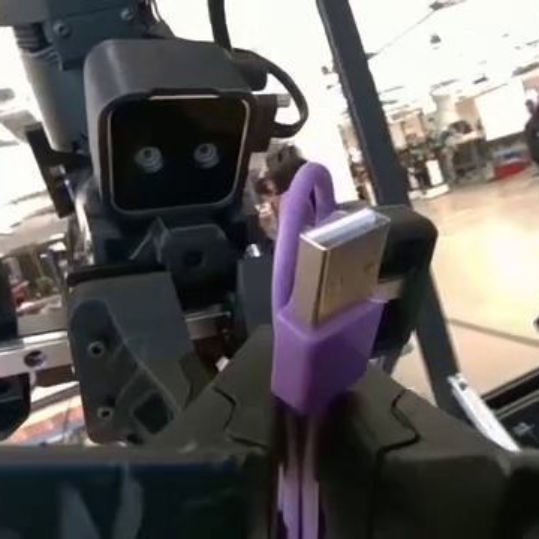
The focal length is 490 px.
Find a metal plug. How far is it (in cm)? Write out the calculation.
Position in the image: (337, 270)
Edge pixels: (327, 321), (349, 210)
Size in the image = √((349 - 327)² + (321 - 210)²) = 113 px
True size ≈ 1.6 cm
Distance = focal length × true size / size in the image = 490 × 1.6 / 113 = 6.9 cm
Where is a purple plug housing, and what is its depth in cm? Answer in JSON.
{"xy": [295, 352], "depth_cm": 7.1}
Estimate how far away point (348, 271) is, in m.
0.070
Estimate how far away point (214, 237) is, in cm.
16.8
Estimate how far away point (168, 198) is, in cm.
16.8
